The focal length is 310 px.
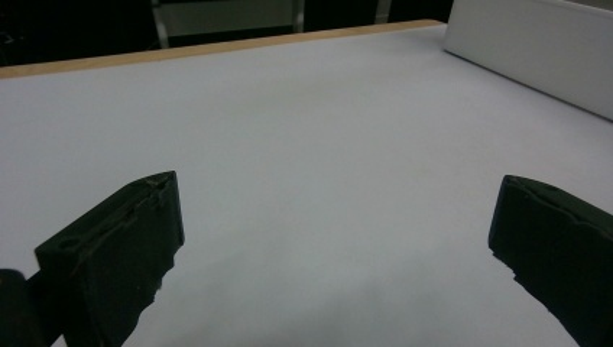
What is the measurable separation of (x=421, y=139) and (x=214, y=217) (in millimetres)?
192

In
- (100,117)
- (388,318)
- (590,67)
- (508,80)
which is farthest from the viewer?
(508,80)

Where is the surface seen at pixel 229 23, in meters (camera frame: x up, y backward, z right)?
(0.802, -1.668, -0.413)

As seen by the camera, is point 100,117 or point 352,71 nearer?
point 100,117

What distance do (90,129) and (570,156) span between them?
41.8cm

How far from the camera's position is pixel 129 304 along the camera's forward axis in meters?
0.067

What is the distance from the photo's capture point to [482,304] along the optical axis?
165 millimetres

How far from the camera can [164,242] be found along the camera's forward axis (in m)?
0.079

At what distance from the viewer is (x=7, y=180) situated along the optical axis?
8.32 inches

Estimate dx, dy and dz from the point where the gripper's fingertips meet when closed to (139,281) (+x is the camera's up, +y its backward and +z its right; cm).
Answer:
(-1.7, 4.4, -4.7)

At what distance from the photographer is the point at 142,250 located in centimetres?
7.0

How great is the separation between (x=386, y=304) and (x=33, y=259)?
7.45 inches

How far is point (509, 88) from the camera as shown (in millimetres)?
381

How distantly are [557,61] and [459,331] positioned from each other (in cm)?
35.3

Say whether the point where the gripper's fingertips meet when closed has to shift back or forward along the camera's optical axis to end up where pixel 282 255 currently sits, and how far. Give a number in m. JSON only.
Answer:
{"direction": "forward", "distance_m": 0.067}

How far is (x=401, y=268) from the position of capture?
0.179m

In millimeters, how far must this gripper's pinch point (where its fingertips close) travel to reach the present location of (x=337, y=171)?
129

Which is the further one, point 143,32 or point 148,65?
point 143,32

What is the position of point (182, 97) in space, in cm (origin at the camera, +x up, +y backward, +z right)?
(7.7, -31.5, -12.4)

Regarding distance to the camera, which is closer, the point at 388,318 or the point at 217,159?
the point at 388,318

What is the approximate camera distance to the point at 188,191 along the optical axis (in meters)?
0.214

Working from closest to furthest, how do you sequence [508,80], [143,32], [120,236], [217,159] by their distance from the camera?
[120,236] < [217,159] < [508,80] < [143,32]

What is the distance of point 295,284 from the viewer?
167 mm

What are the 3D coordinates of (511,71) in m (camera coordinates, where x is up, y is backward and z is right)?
(0.131, -0.397, 0.261)

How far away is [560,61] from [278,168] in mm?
347

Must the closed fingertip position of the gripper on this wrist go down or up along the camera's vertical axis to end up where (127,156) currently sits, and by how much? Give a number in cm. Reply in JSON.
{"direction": "up", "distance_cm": 2.0}

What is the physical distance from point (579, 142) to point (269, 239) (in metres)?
0.310
